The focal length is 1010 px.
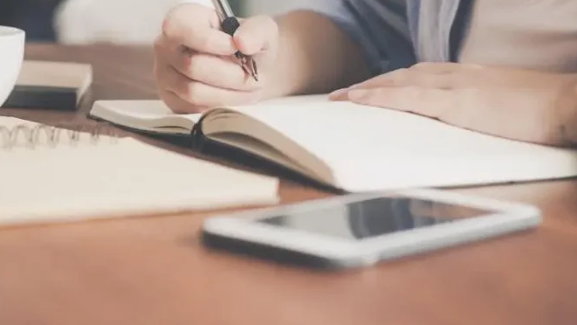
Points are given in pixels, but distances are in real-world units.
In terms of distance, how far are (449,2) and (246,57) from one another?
1.18 feet

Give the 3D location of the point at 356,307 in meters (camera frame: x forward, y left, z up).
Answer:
(0.39, -0.03, -0.06)

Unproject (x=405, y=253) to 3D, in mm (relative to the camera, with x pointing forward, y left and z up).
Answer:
(461, -53, -41)

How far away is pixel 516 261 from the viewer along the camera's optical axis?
1.54 ft

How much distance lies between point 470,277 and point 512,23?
67 centimetres

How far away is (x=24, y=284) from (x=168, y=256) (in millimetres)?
73

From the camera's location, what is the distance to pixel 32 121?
0.80 meters

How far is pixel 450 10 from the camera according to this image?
1127 millimetres

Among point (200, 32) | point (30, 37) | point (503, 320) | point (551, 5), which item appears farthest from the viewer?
point (30, 37)

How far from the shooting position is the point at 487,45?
1098 millimetres

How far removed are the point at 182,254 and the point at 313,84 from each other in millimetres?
582

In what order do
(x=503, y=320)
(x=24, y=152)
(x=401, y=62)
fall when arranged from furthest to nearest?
(x=401, y=62) → (x=24, y=152) → (x=503, y=320)

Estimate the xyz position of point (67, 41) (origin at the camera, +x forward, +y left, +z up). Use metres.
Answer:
(2.49, 0.55, 0.30)

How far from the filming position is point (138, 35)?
8.11 ft

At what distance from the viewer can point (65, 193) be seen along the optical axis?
0.50m

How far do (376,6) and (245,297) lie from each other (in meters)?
0.88

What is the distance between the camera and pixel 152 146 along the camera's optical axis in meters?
0.66

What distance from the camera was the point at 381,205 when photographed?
520mm

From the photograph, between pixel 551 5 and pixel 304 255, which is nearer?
pixel 304 255

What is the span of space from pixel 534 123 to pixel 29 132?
350mm

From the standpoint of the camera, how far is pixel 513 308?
0.40 metres

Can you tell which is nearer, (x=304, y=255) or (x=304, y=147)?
(x=304, y=255)
